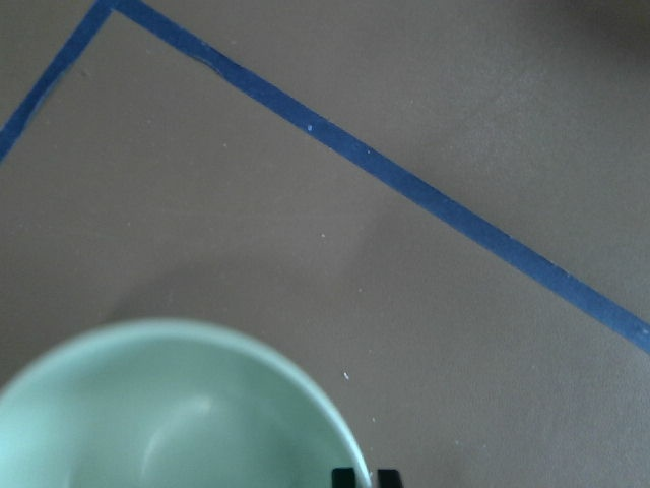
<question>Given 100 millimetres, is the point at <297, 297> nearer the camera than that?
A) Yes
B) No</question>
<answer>B)</answer>
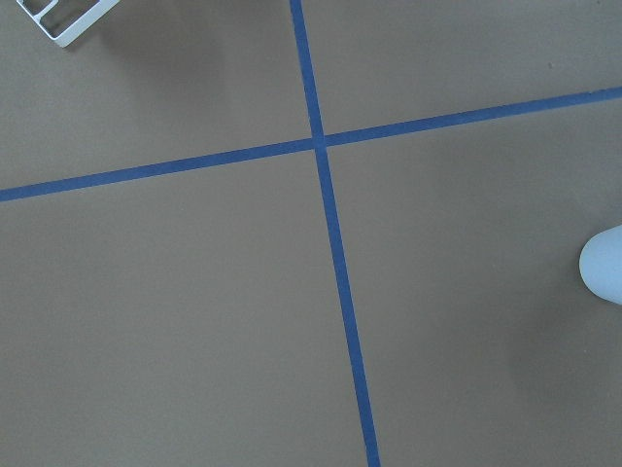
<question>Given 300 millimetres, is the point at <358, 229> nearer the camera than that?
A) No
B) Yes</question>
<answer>A)</answer>
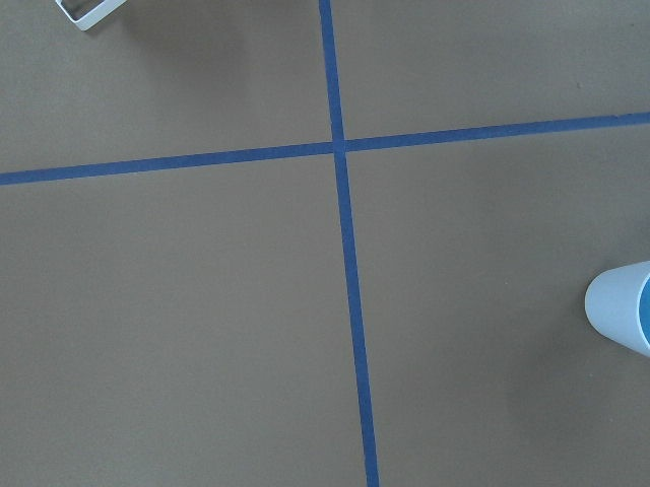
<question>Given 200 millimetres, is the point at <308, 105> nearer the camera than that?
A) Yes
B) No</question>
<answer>B)</answer>
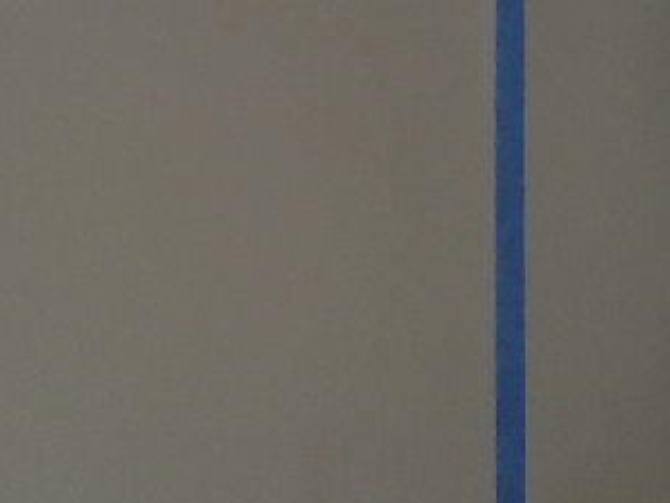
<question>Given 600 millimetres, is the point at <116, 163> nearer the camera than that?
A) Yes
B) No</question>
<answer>A)</answer>
